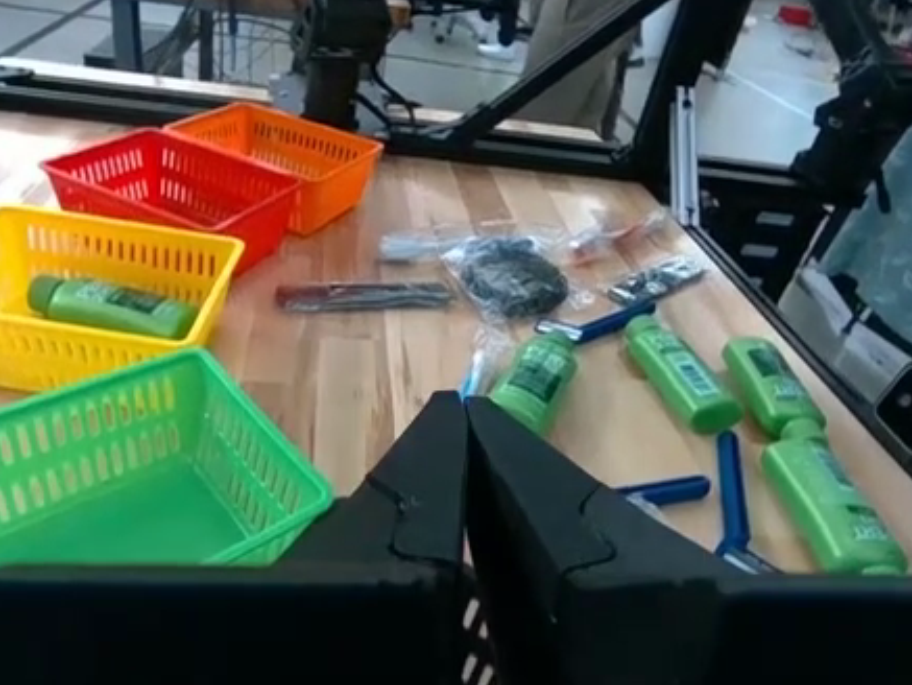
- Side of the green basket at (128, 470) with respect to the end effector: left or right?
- Left, as far as I can tell.
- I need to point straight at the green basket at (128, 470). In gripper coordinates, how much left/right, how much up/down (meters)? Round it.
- Move the gripper 0.14 meters to the left and 0.12 meters down.
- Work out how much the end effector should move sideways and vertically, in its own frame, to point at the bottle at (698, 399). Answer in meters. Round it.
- In the gripper's own frame, pointing the fingers straight at the bottle at (698, 399) calls for a shift of 0.17 meters to the right and 0.13 meters down.
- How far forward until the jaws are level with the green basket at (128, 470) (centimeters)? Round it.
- 18 centimeters or so.
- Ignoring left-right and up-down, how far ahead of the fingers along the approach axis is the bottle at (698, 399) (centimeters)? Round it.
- Roughly 28 centimeters ahead of the tips.
